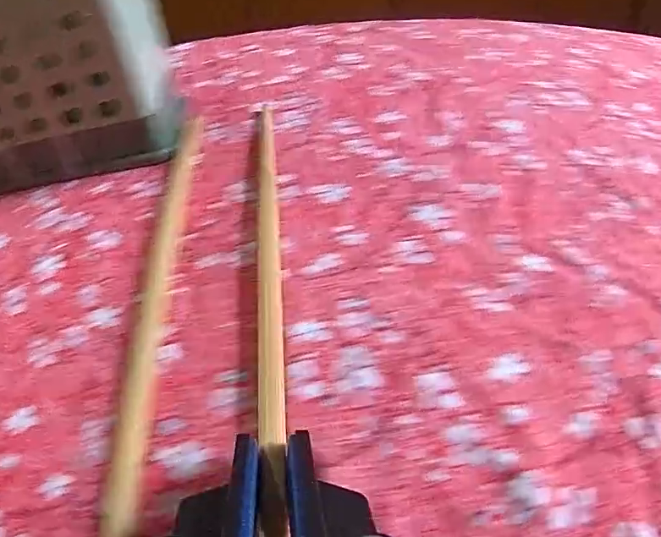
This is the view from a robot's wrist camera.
straight-line distance the perforated holder at pixel (x=12, y=65) to the point at (x=308, y=493): 0.200m
the point at (x=525, y=368) → the point at (x=476, y=193) length: 0.078m
the point at (x=359, y=92) → the point at (x=160, y=134) length: 0.099m
camera range to the perforated holder at pixel (x=12, y=65): 0.176m
